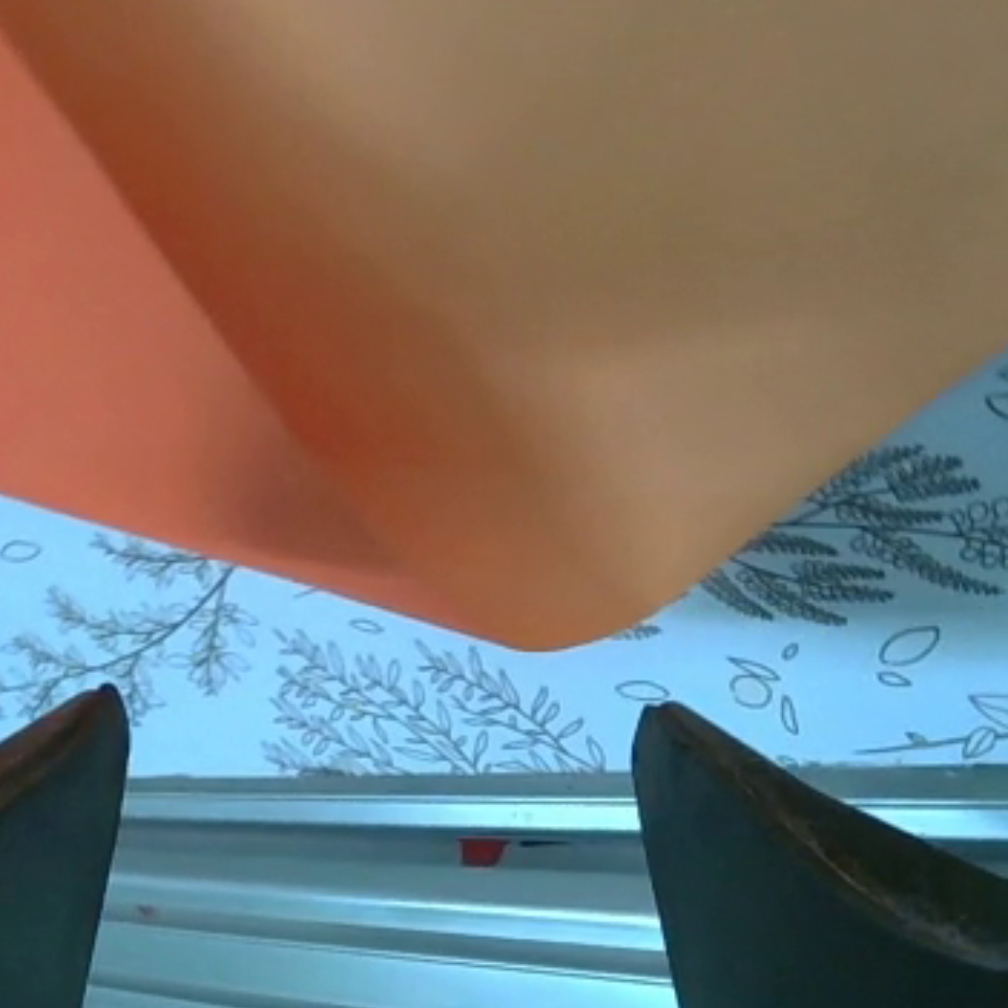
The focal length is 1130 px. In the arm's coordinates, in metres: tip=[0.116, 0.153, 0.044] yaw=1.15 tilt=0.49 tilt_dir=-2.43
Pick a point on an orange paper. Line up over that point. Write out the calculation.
Orange paper: at (432, 254)
Where the gripper would land: (473, 585)
Error right in the image ≈ -0.009 m
Error up in the image ≈ 0.050 m
Image right, in the arm's axes = (cos(yaw), sin(yaw)) = (cos(1.15), sin(1.15)) = (0.408, 0.913)
Image up, in the arm's axes = (-sin(yaw), cos(yaw)) = (-0.913, 0.408)
Move = error right · image right + error up · image up = -0.009 · (0.408, 0.913) + 0.050 · (-0.913, 0.408) = (-0.049, 0.012) m
Target = tip + move = (0.116, 0.153) + (-0.049, 0.012) = (0.067, 0.165) m
Distance to move = √((-0.049)² + 0.012²) = 0.050 m
Lined up before the move (within 0.02 m)? 0.050 ≥ 0.02, so no
